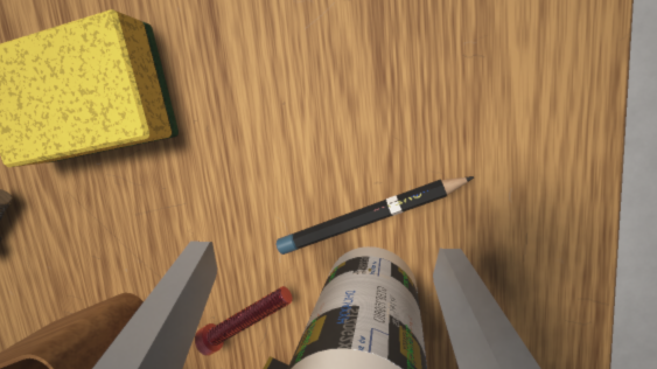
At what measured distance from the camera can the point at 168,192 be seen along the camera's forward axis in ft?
0.73

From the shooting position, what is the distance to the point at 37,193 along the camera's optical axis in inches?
9.57

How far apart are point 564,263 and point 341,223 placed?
12.4cm

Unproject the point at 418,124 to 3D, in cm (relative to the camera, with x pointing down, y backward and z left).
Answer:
(-3.3, -18.4, -4.9)

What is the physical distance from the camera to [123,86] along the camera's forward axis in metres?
0.18

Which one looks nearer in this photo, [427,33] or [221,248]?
[427,33]

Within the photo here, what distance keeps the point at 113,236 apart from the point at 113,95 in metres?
0.10

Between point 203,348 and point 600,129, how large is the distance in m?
0.26

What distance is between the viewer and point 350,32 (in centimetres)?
18.3

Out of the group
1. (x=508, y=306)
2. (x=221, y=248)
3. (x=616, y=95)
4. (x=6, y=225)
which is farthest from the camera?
(x=6, y=225)

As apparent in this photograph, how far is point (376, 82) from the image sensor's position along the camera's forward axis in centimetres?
18.5

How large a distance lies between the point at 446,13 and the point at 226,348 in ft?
0.82

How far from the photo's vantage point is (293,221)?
209 millimetres

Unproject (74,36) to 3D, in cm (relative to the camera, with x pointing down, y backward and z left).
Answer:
(-7.9, -18.3, 13.6)

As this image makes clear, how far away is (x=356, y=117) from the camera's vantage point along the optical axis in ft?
0.62

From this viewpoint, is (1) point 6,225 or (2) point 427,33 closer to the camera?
(2) point 427,33

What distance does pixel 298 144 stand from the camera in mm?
199
